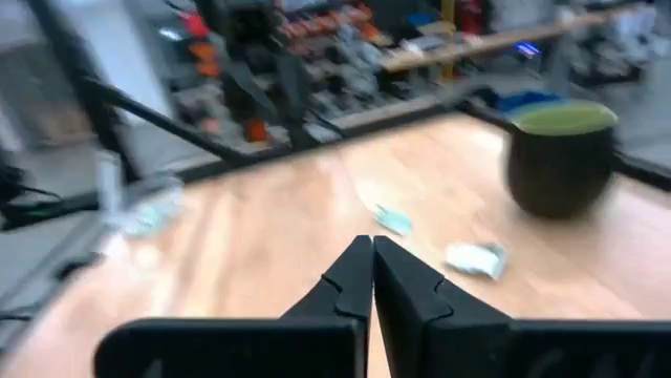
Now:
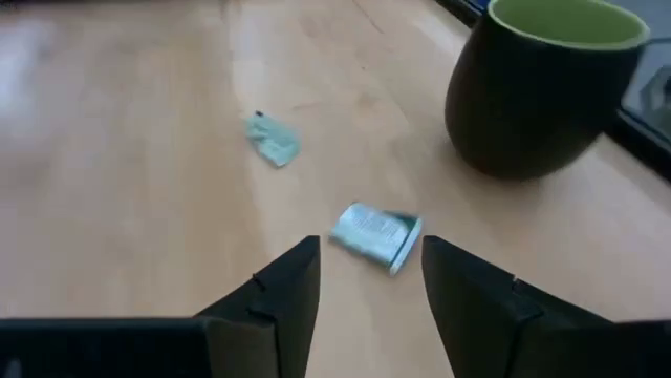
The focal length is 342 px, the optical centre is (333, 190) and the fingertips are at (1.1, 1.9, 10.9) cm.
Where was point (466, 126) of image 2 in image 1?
[523, 192]
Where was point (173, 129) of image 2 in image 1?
[329, 223]
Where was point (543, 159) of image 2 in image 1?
[583, 200]
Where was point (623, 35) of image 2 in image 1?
[601, 122]
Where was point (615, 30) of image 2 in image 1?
[599, 120]
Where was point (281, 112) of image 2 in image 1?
[394, 206]
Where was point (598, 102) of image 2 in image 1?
[602, 159]
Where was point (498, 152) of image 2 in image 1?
[550, 203]
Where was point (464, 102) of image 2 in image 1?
[519, 179]
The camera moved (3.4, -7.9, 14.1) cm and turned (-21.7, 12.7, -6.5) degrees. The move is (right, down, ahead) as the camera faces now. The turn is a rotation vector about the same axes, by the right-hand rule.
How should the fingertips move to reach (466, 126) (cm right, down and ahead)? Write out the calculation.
Same point in image 1: (523, 192)
Lens distortion: small
Corrected for the turn = (523, 192) rotated by (21.7, -12.7, 6.5) degrees = (447, 80)
Disparity in y = 80 - 126 = -46 px
Pixels from centre = 80 - 190 = -110 px
Depth = (focal length * move down - pixels from centre * move ahead) / disparity = (342 * (-7.9) - (-110) * 14.1) / (-46) = (-2701.8 - (-1551)) / (-46) = -1150.8 / (-46) = 25.0 cm
Right of the camera = (x - centre x) * depth / focal length = (466 - 333) * 25.0 / 342 = 9.7 cm
Down from the camera = (y - centre y) * depth / focal length = (126 - 190) * 25.0 / 342 = -4.7 cm
From the fingertips = (right, down, depth) - fingertips = (9.7, -4.7, 25.0) - (1.1, 1.9, 10.9) = (8.6, -6.6, 14.1) cm
Between the fingers? no
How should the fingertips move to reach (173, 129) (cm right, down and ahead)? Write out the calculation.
Same point in image 1: (329, 223)
Lens distortion: small
Corrected for the turn = (329, 223) rotated by (21.7, -12.7, 6.5) degrees = (253, 84)
Disparity in x = 253 - 173 = 80 px
Pixels from centre = 253 - 333 = -80 px
Depth = (focal length * move right - pixels from centre * move ahead) / disparity = (342 * 3.4 - (-80) * 14.1) / 80 = (1162.8 - (-1128)) / 80 = 2290.8 / 80 = 28.6 cm
Right of the camera = (x - centre x) * depth / focal length = (173 - 333) * 28.6 / 342 = -13.4 cm
Down from the camera = (y - centre y) * depth / focal length = (129 - 190) * 28.6 / 342 = -5.1 cm
From the fingertips = (right, down, depth) - fingertips = (-13.4, -5.1, 28.6) - (1.1, 1.9, 10.9) = (-14.5, -7.0, 17.7) cm
Between the fingers? no
